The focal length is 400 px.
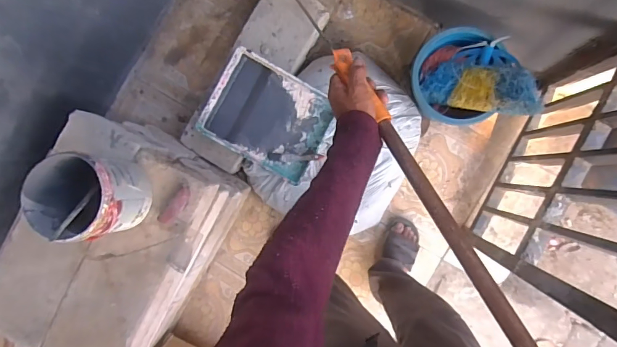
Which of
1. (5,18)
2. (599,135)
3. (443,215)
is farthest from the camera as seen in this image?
(5,18)

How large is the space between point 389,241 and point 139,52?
107.2cm

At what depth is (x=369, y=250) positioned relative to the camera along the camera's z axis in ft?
4.35

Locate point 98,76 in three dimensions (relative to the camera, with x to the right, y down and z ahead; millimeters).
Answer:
(-683, -316, 1290)

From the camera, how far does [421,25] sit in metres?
1.30

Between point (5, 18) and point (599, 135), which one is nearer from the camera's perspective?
point (599, 135)

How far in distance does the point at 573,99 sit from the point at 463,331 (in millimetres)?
701

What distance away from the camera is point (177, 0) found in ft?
4.54

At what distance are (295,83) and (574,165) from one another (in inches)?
29.86

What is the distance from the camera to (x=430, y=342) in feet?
2.40

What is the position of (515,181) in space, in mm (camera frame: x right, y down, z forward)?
(644, 24, 1234)

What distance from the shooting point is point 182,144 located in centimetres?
129.6

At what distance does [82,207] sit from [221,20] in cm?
83.1

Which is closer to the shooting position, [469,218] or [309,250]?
[309,250]

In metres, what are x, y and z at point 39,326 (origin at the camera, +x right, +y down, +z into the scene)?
(-0.683, 0.387, 1.006)

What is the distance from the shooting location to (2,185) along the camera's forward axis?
119.1cm

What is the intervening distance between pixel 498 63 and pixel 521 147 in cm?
28.3

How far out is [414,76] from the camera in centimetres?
108.2

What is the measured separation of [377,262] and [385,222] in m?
0.14

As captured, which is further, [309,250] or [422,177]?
[422,177]

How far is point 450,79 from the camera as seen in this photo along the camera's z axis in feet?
3.54

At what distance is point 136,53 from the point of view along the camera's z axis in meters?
1.37

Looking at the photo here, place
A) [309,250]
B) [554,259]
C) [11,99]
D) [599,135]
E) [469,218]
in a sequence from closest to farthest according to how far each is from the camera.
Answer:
[309,250], [599,135], [11,99], [469,218], [554,259]
